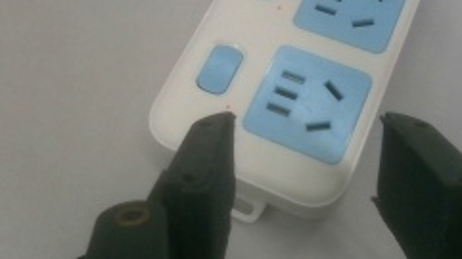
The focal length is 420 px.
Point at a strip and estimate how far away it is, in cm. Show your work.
Pixel: (317, 50)
Edge pixels: (213, 0), (392, 69)
Apparent size = sqrt((392 - 213)^2 + (69 - 0)^2) = 192 px
Physical size: about 6.9 cm
Depth = focal length * physical size / apparent size = 420 * 6.9 / 192 = 15.1 cm
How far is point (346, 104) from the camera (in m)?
0.14
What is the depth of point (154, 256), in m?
0.06
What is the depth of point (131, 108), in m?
0.17
